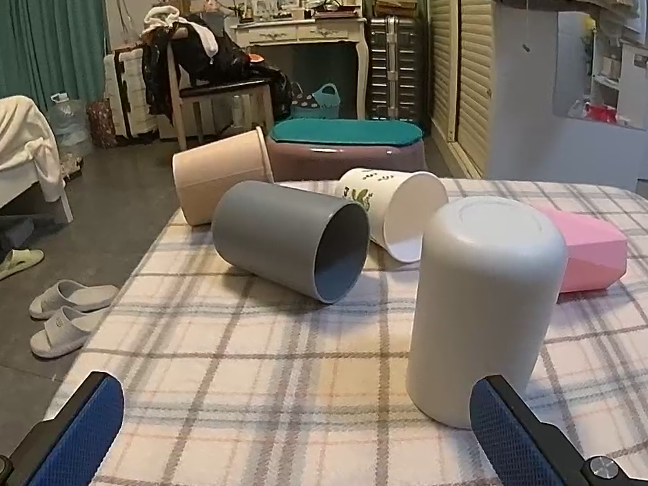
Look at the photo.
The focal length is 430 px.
[request] If a box is put right beside the white paper cup seen at column 401, row 203 on its right-hand side in the picture, is it horizontally closer to the grey cup seen at column 301, row 240 than the white paper cup seen at column 401, row 203 is?
[reply] no
[request] If the photo were cut vertically halfway between the beige cup seen at column 205, row 171 and the white paper cup seen at column 401, row 203, would the white paper cup seen at column 401, row 203 be on the left or right piece?
[reply] right
